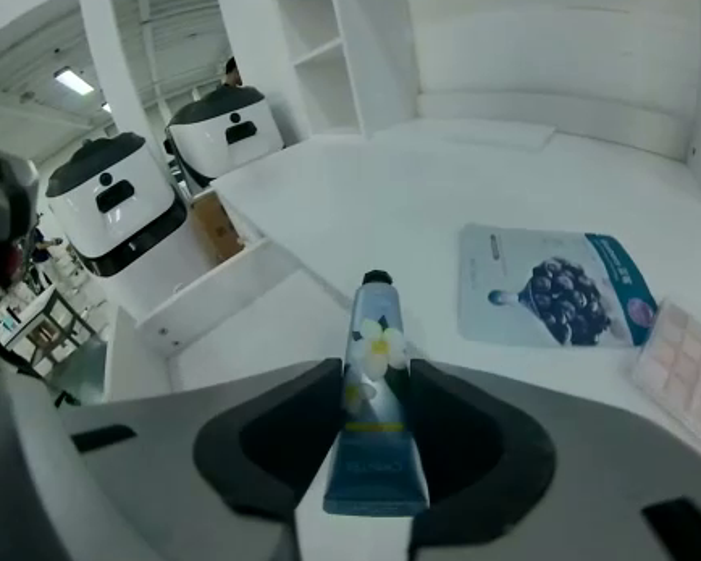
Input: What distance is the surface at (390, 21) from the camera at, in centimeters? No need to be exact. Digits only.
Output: 41
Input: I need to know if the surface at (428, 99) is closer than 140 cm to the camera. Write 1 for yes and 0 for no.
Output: 1
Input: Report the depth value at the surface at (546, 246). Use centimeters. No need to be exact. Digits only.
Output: 16
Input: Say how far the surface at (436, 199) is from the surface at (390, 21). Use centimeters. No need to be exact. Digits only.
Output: 58
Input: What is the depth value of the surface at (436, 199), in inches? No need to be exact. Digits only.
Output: 10
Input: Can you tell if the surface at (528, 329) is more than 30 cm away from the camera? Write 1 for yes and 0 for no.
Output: 0
